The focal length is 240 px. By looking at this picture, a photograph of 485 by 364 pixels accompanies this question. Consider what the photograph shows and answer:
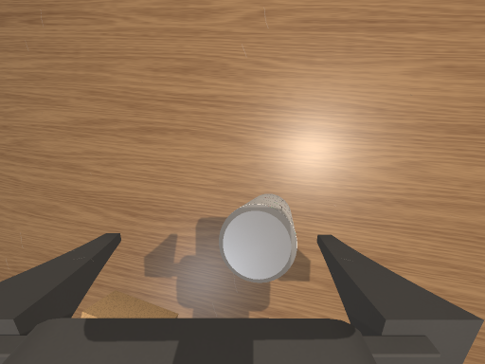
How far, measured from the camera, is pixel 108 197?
32.4 centimetres

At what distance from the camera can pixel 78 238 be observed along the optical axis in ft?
1.093

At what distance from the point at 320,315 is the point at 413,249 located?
0.128 metres

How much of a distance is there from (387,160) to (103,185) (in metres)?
0.360

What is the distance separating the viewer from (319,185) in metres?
0.276

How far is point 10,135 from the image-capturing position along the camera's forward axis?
0.353 m

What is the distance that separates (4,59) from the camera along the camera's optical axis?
1.159ft

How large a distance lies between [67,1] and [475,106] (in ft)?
1.743

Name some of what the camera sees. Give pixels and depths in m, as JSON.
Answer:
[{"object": "can", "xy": [260, 239], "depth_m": 0.154}]

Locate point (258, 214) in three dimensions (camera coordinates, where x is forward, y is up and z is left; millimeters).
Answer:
(154, -21, -11)

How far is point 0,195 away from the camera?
14.03 inches

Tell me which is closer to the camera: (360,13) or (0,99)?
(360,13)

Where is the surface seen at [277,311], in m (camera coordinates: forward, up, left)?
(0.285, -0.157, -0.043)

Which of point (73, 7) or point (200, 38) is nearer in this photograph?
point (200, 38)

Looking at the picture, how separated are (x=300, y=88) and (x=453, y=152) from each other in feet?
0.583

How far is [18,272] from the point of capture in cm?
35.1

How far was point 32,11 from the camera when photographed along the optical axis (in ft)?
1.129
